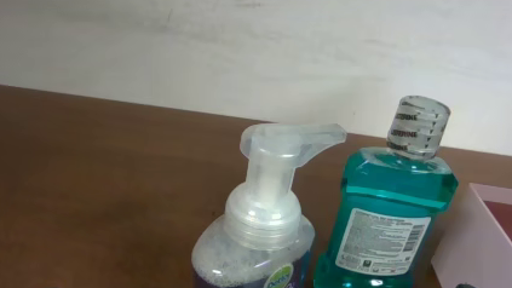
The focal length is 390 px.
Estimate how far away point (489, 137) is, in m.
0.62
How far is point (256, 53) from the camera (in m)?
0.57
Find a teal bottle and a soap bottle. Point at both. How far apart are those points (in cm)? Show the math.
Teal bottle: pixel (387, 229), depth ~ 27.6 cm
Soap bottle: pixel (248, 277), depth ~ 20.5 cm
Offset in the image plane ~ 9.7 cm
Depth offset = 27.6 - 20.5 = 7.1 cm
Straight-line distance = sqrt(offset in the image plane**2 + depth offset**2) = sqrt(9.7**2 + 7.1**2) = 12.0 cm
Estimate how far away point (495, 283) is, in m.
0.28
